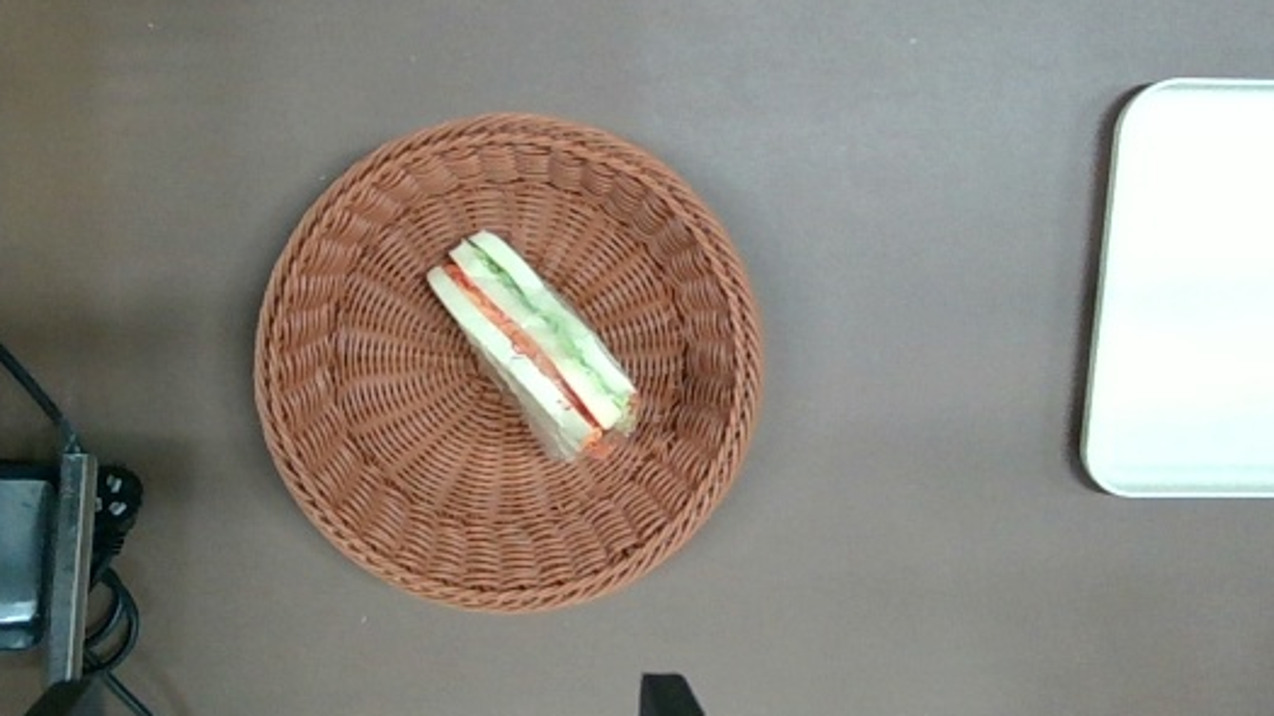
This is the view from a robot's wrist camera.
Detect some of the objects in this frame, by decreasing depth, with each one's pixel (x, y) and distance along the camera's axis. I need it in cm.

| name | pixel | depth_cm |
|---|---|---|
| white tray | [1180, 404] | 60.3 |
| brown wicker basket | [379, 421] | 58.9 |
| wrapped sandwich | [576, 399] | 48.7 |

